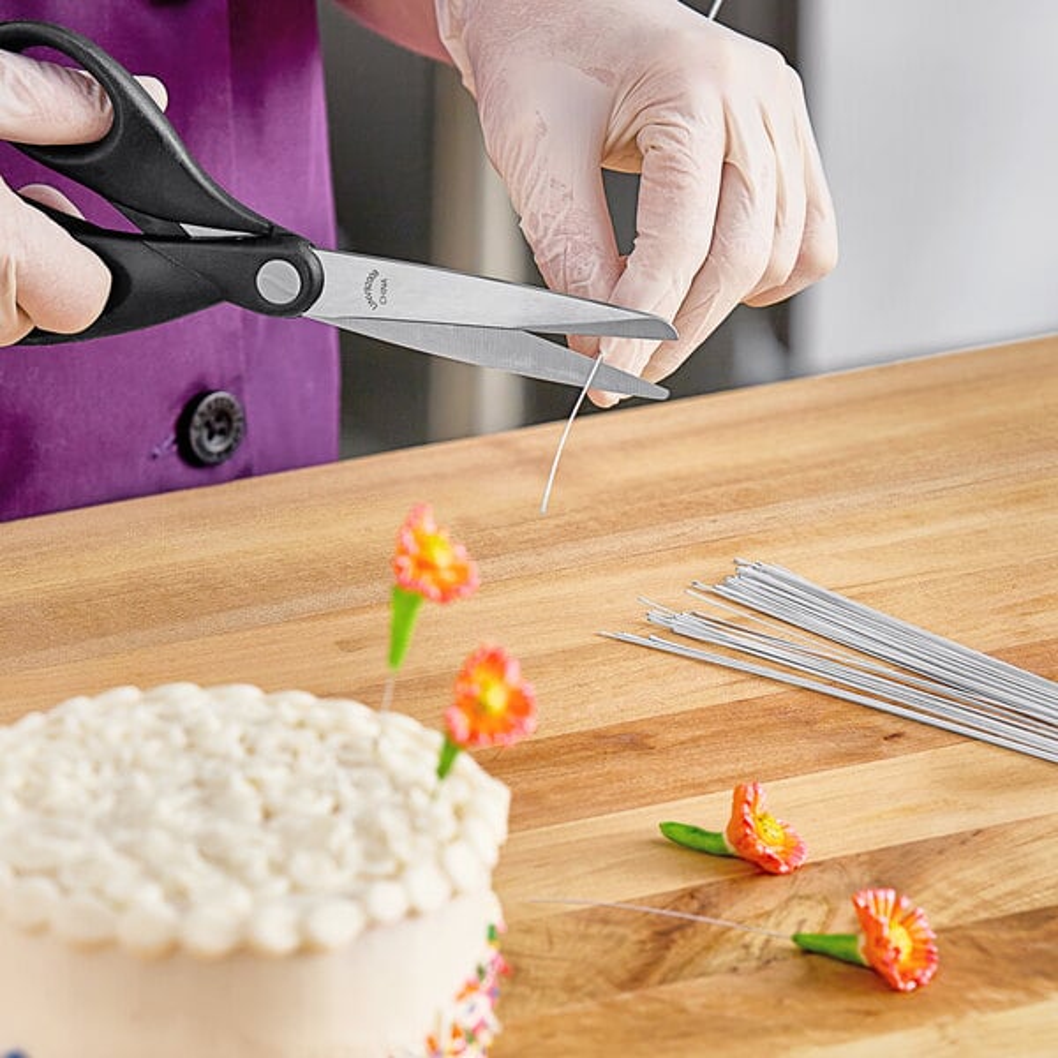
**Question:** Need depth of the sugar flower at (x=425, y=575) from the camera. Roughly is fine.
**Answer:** 59 cm

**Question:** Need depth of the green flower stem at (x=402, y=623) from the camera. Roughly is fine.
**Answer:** 60 cm

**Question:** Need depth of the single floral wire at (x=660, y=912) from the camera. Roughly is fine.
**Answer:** 66 cm

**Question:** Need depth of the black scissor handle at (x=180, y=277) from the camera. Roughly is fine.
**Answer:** 78 cm

